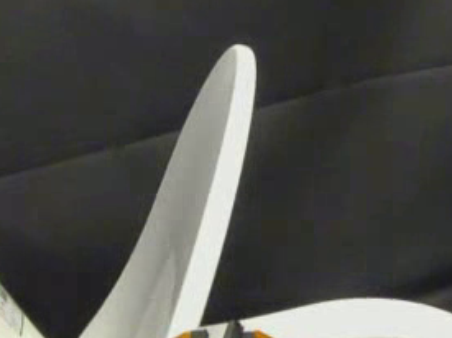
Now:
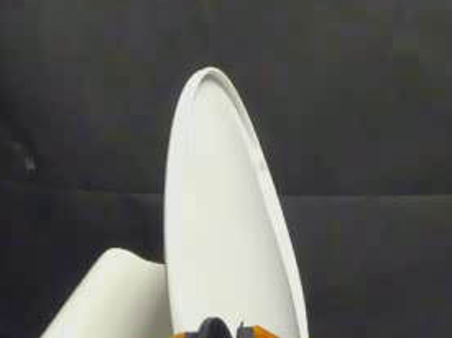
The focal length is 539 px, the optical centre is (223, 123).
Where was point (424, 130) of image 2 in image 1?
[148, 70]
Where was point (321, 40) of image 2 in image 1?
[6, 16]
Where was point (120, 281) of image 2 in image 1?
out of view
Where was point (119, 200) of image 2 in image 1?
out of view
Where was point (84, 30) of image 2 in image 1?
out of view
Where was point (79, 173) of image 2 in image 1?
out of view
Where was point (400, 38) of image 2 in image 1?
out of view
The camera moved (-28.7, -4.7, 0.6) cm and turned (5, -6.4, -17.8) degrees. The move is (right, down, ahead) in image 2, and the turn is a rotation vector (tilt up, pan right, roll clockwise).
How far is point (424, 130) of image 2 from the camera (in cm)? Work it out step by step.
In image 1: (148, 70)
Lens distortion: too large to triangulate
Depth: about 72.7 cm
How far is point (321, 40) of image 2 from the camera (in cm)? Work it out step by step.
In image 1: (6, 16)
Lens distortion: too large to triangulate
Depth: about 69.5 cm
